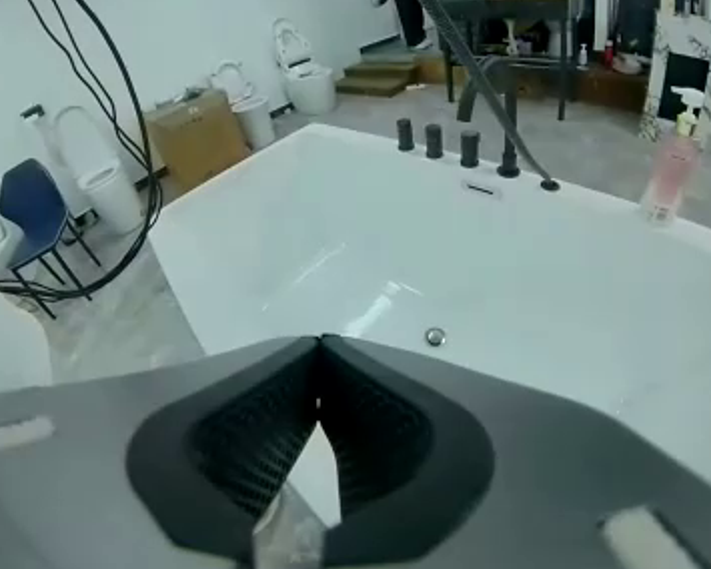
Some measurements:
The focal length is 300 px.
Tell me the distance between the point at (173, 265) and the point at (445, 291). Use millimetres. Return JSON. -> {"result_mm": 784}
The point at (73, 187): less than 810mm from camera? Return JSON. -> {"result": false}
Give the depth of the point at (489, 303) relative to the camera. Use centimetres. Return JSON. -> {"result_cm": 85.8}
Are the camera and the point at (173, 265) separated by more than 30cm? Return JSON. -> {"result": true}
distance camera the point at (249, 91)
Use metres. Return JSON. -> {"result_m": 2.324}
